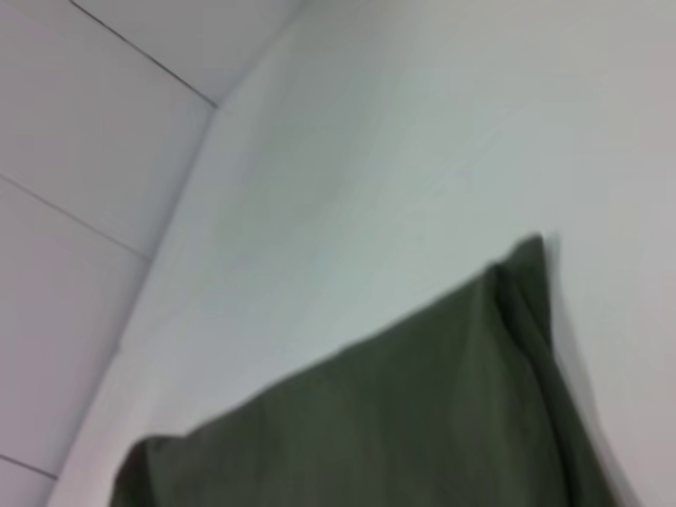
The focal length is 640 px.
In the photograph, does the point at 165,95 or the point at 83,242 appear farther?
the point at 165,95

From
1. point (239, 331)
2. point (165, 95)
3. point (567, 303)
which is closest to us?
point (567, 303)

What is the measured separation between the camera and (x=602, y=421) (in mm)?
268

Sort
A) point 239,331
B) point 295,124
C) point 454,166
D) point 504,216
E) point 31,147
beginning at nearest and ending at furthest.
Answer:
point 504,216 → point 454,166 → point 239,331 → point 295,124 → point 31,147

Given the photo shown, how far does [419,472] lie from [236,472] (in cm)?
18.1

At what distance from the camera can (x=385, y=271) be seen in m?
0.469

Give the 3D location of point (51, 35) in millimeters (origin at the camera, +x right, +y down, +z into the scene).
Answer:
(-517, -391, 1141)

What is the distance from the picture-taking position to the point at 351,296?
1.616 ft

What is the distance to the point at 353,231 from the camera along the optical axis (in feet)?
1.793

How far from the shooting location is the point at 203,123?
130.8 cm

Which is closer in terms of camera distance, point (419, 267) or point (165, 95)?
point (419, 267)

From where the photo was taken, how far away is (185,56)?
1245mm

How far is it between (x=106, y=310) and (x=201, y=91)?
50.2 centimetres

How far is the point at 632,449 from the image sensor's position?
251 millimetres

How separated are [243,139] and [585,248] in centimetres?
79.3

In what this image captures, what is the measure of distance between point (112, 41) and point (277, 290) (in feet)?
2.728

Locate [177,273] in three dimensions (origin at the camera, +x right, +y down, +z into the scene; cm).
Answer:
(-24.7, 2.5, 95.4)

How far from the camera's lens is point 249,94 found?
1.153 metres

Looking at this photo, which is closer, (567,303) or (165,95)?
(567,303)

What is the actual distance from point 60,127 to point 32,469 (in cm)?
55.9

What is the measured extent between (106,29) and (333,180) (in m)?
0.799

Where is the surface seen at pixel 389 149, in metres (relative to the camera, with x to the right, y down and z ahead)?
(0.040, -0.095, 0.570)

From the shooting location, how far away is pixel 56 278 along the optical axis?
3.363 feet
